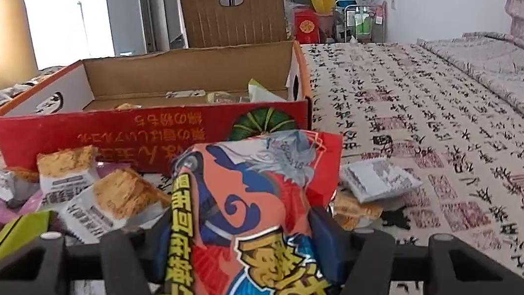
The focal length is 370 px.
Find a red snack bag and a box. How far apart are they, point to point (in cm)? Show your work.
Red snack bag: at (242, 250), depth ≈ 11.4 cm
Box: at (239, 8), depth ≈ 130.2 cm
Difference across the image ≈ 47.9 cm
Depth difference = 130.2 - 11.4 = 118.8 cm
Distance = √(difference across the image² + depth difference²) = √(47.9² + 118.8²) = 128.1 cm
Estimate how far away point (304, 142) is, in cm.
15.8
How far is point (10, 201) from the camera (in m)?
0.264
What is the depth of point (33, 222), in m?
0.226
